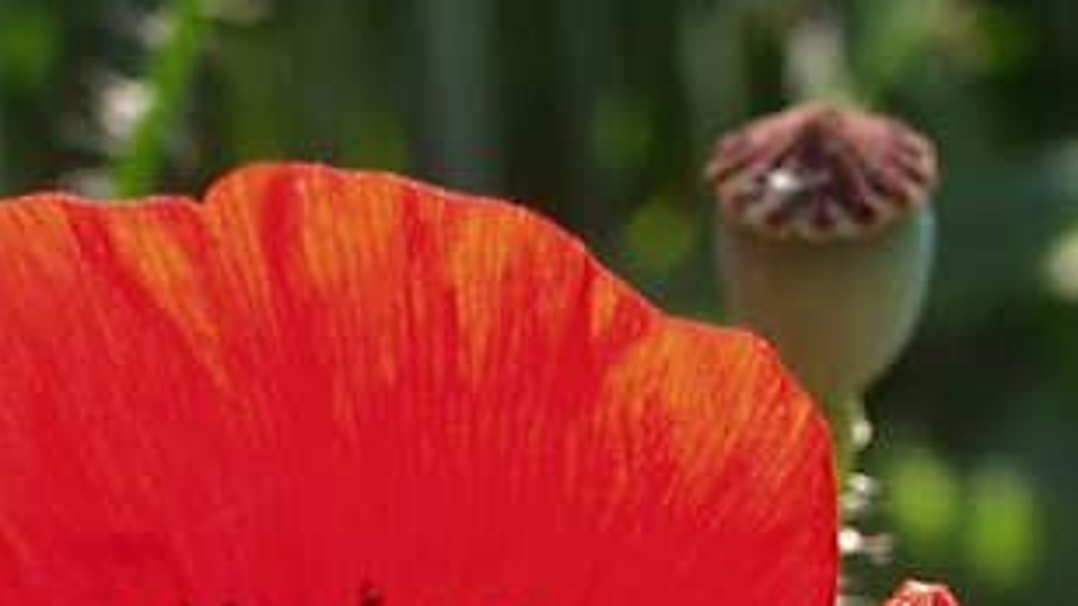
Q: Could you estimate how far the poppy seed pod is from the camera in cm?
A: I'd say 44.6 cm.
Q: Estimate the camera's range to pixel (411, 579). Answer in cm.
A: Looks like 43.5 cm.
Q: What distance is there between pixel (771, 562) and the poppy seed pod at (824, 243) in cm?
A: My estimate is 3.5 cm.
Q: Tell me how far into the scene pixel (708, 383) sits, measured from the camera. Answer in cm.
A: Depth: 41.6 cm.
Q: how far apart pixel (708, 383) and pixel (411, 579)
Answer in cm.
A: Somewhere around 2.6 cm.
